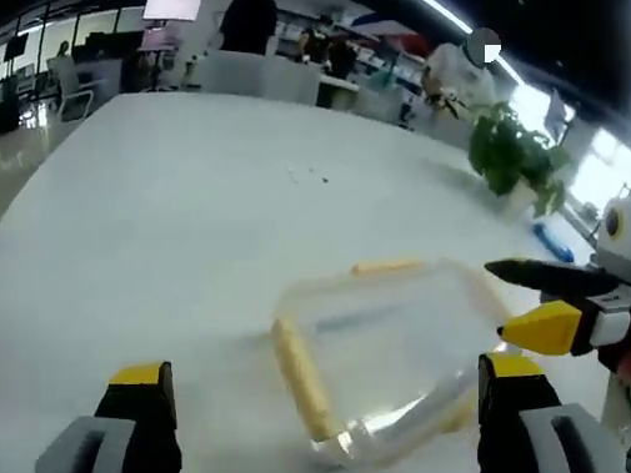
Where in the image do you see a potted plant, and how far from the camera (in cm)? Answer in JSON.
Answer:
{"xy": [520, 157], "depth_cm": 51.0}

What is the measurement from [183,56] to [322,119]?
12.736ft

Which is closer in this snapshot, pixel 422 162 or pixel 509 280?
pixel 509 280

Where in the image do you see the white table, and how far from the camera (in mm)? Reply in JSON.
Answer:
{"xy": [145, 227], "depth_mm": 238}

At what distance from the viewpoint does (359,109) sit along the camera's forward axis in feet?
7.49

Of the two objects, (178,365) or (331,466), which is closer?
(331,466)

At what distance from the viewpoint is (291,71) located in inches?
33.29

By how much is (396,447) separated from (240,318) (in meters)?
0.16

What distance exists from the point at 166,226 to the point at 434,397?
30.2 cm

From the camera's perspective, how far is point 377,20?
12.200 ft

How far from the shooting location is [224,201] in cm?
30.9

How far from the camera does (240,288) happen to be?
0.22 meters

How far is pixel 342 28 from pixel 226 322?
5.31 m

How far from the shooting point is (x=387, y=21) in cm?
370.7

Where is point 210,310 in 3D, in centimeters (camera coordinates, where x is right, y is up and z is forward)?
(-8.4, -5.8, 19.4)

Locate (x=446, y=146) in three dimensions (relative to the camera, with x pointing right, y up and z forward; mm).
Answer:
(661, 460, 1169)

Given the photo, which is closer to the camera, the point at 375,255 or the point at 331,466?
the point at 331,466

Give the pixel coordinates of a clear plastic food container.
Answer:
[389, 353]

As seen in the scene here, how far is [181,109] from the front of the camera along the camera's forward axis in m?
0.57

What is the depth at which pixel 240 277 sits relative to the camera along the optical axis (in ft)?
0.75
